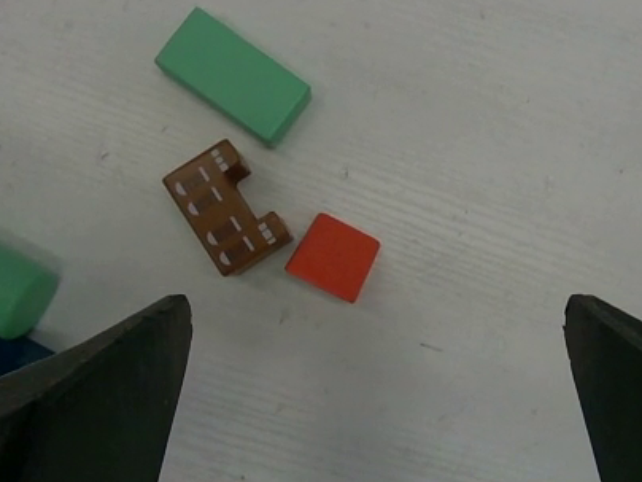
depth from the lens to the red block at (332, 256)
about 9.7 inches

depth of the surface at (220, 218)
about 9.3 inches

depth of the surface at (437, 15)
about 10.0 inches

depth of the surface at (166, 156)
about 10.2 inches

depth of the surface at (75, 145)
about 10.2 inches

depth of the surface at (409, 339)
about 10.1 inches

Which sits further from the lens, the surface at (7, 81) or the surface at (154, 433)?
the surface at (7, 81)

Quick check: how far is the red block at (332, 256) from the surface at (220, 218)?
about 1.8 inches

